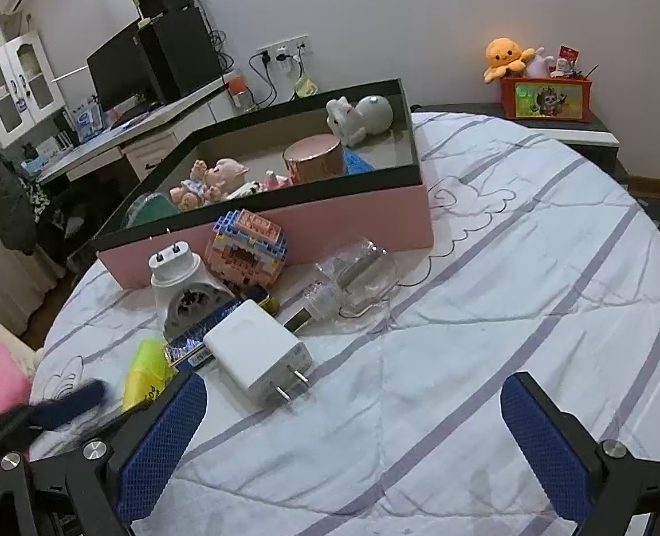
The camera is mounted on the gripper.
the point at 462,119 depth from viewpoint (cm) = 36.0
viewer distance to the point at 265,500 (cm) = 12.9
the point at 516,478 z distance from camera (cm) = 10.5
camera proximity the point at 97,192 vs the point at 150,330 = point at 150,330
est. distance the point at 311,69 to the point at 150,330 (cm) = 139.7
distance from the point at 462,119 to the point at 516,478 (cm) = 36.8
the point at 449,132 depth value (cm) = 33.7
